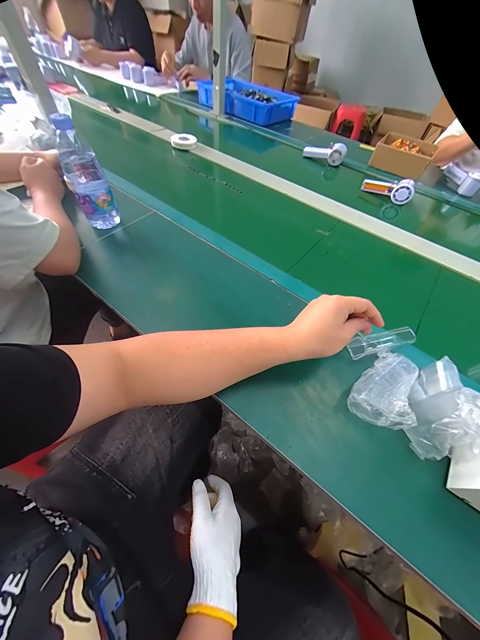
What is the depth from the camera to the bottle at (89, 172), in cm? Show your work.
Edge pixels: (54, 113), (109, 229)
True size across the line of sight ≈ 26.2 cm
Size in the image = √((109 − 54)² + (229 − 113)²) = 128 px
Focal length ≈ 230 px
Distance from the camera = focal length × true size ÷ size in the image = 230 × 26.2 ÷ 128 = 47.1 cm
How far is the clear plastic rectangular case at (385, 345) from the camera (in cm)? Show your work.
Edge pixels: (347, 349), (413, 332)
True size across the line of sight ≈ 11.6 cm
Size in the image = √((413 − 347)² + (349 − 332)²) = 68 px
Distance from the camera = focal length × true size ÷ size in the image = 230 × 11.6 ÷ 68 = 39.2 cm
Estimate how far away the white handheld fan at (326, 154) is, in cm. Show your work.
Edge pixels: (302, 156), (347, 151)
True size across the line of sight ≈ 16.6 cm
Size in the image = √((347 − 302)² + (156 − 151)²) = 45 px
Distance from the camera = focal length × true size ÷ size in the image = 230 × 16.6 ÷ 45 = 84.8 cm
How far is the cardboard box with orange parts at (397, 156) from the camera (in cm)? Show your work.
Edge pixels: (375, 146), (429, 164)
True size across the line of sight ≈ 21.2 cm
Size in the image = √((429 − 375)² + (164 − 146)²) = 57 px
Distance from the camera = focal length × true size ÷ size in the image = 230 × 21.2 ÷ 57 = 85.5 cm
